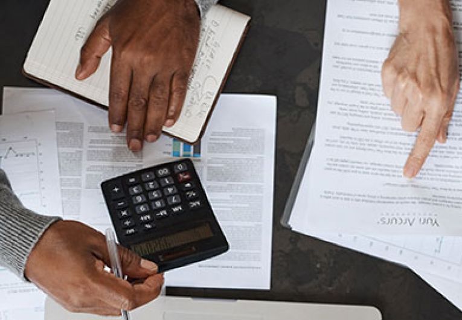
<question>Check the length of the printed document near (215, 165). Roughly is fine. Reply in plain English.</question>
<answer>The real-world length of the printed document near (215, 165) comes to approximately 312mm.</answer>
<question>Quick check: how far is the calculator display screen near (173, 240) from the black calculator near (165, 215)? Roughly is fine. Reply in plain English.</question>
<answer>distance from the calculator display screen near (173, 240) to the black calculator near (165, 215) is roughly 32mm</answer>
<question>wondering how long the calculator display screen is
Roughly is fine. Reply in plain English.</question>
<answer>Judging from the image, the calculator display screen is about 83mm long.</answer>
